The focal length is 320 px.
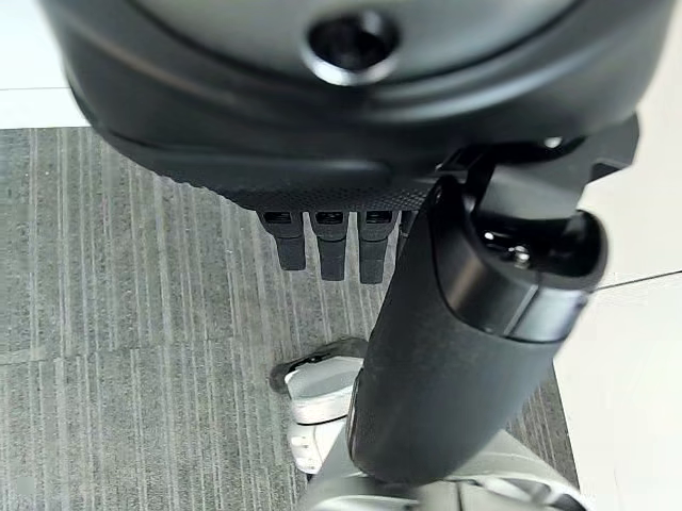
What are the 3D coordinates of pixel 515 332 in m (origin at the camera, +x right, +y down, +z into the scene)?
(0.029, 0.012, 0.058)

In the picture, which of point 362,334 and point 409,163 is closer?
point 409,163

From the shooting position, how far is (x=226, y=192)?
0.078 metres

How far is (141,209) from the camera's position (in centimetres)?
50.9

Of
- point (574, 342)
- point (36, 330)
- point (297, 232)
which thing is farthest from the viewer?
point (574, 342)

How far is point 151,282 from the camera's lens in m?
0.494

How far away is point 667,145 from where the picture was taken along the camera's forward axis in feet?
1.369

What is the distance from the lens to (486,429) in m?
0.071

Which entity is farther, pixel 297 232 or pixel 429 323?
pixel 297 232

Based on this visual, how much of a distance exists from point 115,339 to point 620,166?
23.15 inches

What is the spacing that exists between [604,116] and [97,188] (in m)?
0.637

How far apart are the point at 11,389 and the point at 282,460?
389mm

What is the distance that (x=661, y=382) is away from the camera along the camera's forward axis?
1.493ft

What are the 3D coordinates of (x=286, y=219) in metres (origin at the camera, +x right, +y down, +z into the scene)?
(-0.026, -0.018, 0.119)

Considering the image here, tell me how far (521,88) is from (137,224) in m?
0.587

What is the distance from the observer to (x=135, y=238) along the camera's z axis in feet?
1.639

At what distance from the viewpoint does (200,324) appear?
0.502 metres

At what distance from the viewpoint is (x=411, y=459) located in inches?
3.25

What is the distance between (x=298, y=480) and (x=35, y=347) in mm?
425

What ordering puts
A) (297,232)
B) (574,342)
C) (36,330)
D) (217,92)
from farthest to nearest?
(574,342)
(36,330)
(297,232)
(217,92)

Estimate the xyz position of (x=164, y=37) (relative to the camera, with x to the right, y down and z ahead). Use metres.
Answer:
(-0.026, -0.032, 0.044)

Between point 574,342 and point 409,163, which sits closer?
point 409,163

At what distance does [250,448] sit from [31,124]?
62.1 centimetres
